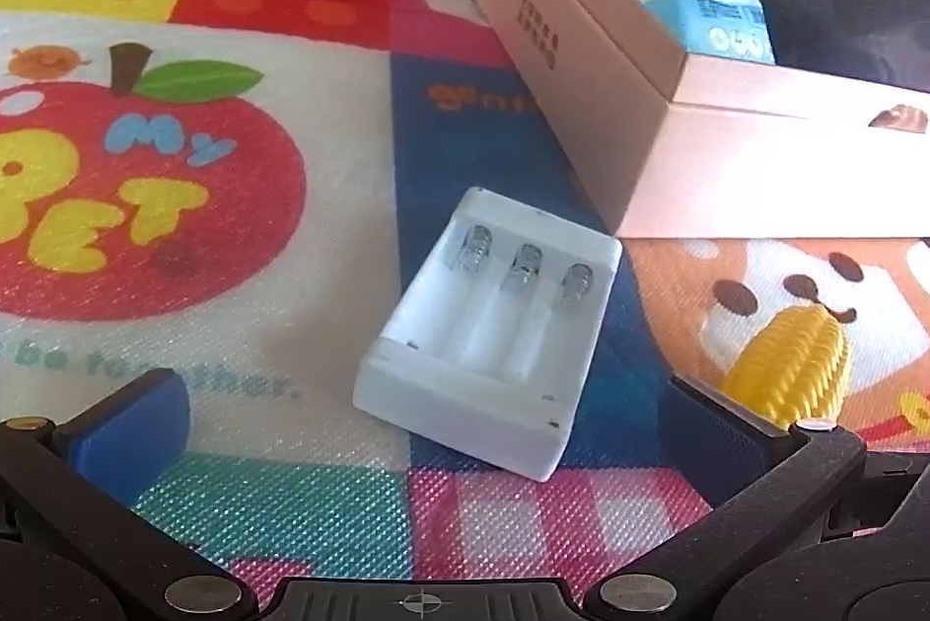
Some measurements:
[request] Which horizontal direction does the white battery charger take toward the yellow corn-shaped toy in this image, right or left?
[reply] right
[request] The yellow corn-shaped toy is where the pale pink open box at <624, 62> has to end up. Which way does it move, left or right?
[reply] right
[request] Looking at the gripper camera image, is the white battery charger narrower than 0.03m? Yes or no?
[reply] No.
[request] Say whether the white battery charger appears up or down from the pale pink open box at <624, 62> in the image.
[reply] down
